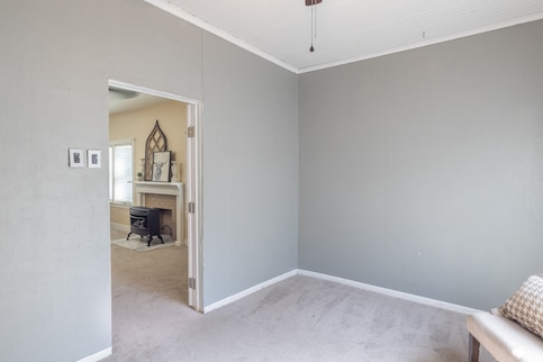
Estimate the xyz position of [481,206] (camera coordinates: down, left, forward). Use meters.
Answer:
(0.24, -2.01, 2.92)

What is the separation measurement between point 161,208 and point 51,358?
4.41 meters

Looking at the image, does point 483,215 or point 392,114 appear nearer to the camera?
point 483,215

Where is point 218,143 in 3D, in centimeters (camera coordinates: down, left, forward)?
(-38, 51, 323)

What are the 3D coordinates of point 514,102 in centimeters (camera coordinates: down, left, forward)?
(-71, -220, 273)

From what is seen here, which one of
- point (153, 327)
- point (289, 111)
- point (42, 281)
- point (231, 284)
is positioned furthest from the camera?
point (289, 111)

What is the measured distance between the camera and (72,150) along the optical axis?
7.37 feet

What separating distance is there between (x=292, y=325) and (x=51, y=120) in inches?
94.8

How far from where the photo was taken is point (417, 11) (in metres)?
2.64

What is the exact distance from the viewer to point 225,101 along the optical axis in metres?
3.30

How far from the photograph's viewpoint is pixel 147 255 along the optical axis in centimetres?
532

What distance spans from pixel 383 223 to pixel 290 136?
1589 millimetres

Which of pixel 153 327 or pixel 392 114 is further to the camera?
pixel 392 114

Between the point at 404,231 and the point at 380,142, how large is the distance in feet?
3.33

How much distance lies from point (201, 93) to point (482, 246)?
3.03 meters

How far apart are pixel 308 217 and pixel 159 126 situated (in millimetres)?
3862

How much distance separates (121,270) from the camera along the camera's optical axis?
4580 mm

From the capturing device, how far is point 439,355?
2309mm

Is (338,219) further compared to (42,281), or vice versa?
(338,219)

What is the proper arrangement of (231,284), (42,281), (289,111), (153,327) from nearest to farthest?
1. (42,281)
2. (153,327)
3. (231,284)
4. (289,111)

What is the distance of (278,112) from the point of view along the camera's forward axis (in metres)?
3.95

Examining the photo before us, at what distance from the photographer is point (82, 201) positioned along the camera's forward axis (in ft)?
7.59

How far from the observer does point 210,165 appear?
3165 mm
